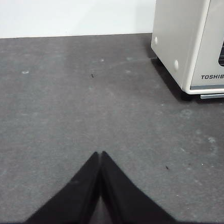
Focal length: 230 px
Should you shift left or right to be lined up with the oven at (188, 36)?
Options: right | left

right

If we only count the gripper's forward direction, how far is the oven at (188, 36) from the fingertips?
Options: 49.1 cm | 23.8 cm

23.8 cm

